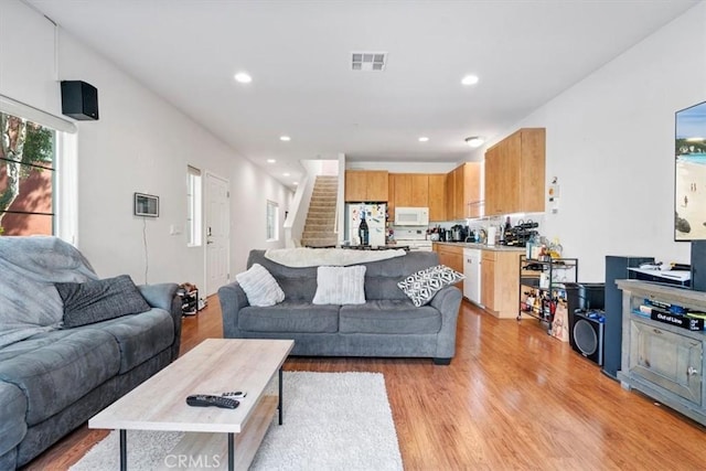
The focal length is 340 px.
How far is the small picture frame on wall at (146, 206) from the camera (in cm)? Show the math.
Opposite edges: (133, 204), (159, 204)
Actual size across the line of sight: about 28.8 cm
Size in the image = 159 - 133 = 26 px
Depth = focal length * actual size / size in the image = 340 * 28.8 / 26 = 376.6 cm
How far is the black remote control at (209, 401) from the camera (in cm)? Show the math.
Opposite edges: (185, 399), (239, 403)
Actual size across the line of sight: about 21.4 cm
Size in the image = sqrt((239 - 185)^2 + (403 - 399)^2) = 54 px
Depth = focal length * actual size / size in the image = 340 * 21.4 / 54 = 134.7 cm
